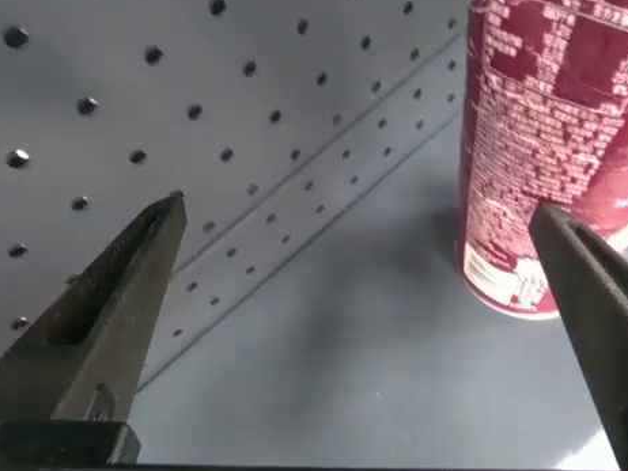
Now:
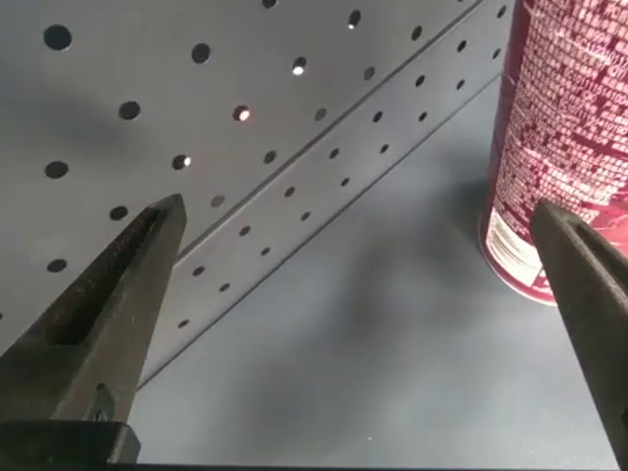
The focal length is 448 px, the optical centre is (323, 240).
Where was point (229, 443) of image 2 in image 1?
[219, 445]
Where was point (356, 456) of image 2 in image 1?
[333, 453]
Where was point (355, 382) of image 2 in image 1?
[332, 386]
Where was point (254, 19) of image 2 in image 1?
[240, 76]
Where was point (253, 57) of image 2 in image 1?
[239, 106]
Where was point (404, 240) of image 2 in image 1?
[375, 260]
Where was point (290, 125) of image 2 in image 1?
[271, 161]
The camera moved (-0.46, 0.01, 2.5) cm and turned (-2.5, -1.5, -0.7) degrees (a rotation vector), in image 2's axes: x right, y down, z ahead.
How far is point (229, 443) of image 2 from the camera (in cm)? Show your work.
Match in image 1: (219, 445)
Lens distortion: small
Corrected for the turn = (219, 445) rotated by (2.5, 1.5, 0.7) degrees = (231, 420)
Disparity in y = 420 - 443 = -23 px
Pixels from centre = 420 - 240 = 180 px
Depth = (focal length * move down - pixels from centre * move ahead) / disparity = (448 * 0.01 - 180 * 2.5) / (-23) = (4.48 - 450) / (-23) = -445.52 / (-23) = 19.4 cm
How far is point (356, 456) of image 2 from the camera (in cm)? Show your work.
Match in image 1: (333, 453)
Lens distortion: small
Corrected for the turn = (333, 453) rotated by (2.5, 1.5, 0.7) degrees = (342, 430)
Disparity in y = 430 - 456 = -26 px
Pixels from centre = 430 - 240 = 190 px
Depth = (focal length * move down - pixels from centre * move ahead) / disparity = (448 * 0.01 - 190 * 2.5) / (-26) = (4.48 - 475) / (-26) = -470.52 / (-26) = 18.1 cm
